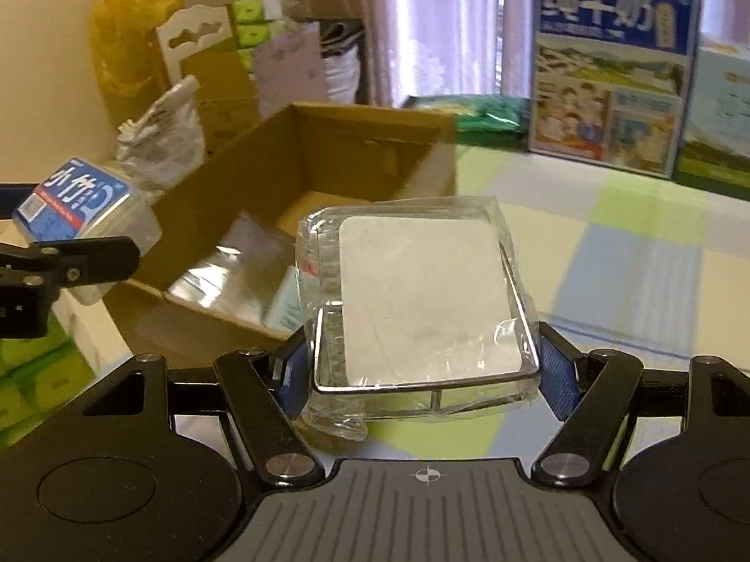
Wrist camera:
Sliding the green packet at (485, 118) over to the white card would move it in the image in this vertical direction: down.
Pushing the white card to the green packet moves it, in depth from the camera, farther
